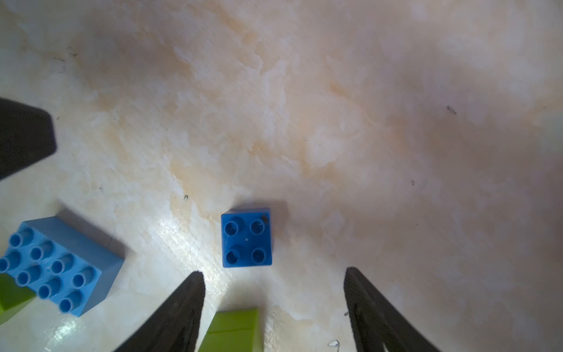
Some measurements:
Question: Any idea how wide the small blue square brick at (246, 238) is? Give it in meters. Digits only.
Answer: 0.03

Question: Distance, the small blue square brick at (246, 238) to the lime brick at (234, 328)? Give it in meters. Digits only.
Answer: 0.05

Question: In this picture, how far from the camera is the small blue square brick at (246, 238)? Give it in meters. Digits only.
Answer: 0.12

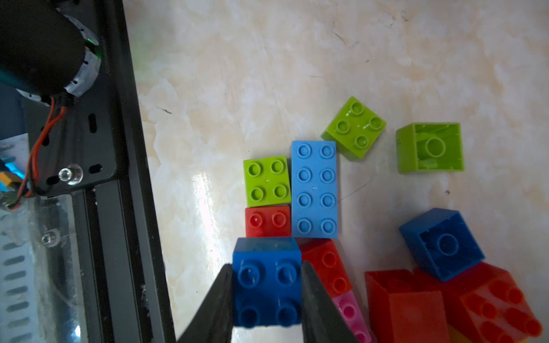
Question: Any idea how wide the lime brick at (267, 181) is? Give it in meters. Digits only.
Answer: 0.03

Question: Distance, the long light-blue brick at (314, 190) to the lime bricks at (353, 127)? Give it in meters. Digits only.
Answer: 0.05

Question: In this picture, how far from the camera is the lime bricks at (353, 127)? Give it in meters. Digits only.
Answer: 0.14

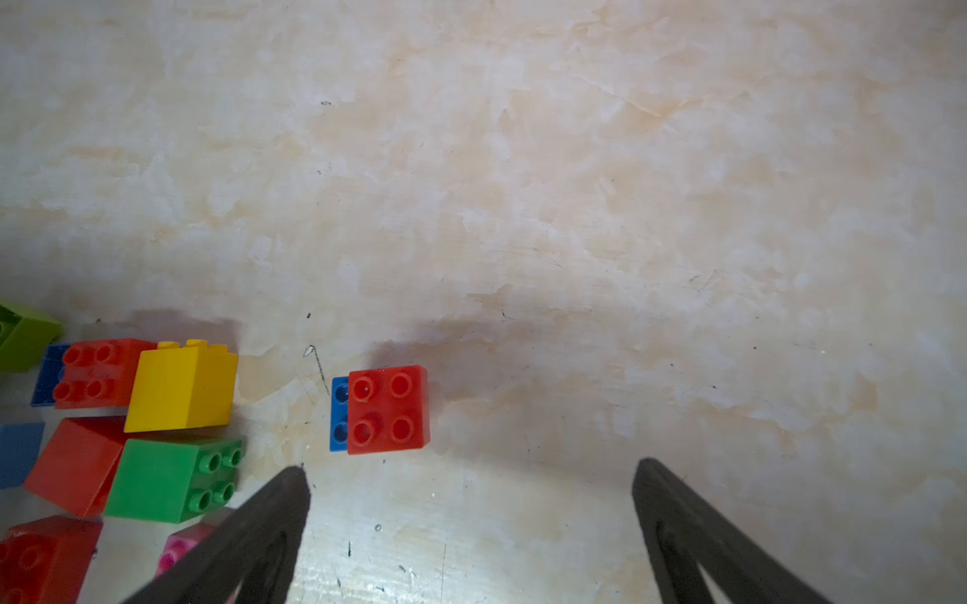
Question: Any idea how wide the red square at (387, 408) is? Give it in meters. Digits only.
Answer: 0.03

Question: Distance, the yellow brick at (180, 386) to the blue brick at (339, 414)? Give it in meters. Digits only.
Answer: 0.09

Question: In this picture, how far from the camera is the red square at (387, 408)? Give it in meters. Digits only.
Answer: 0.14

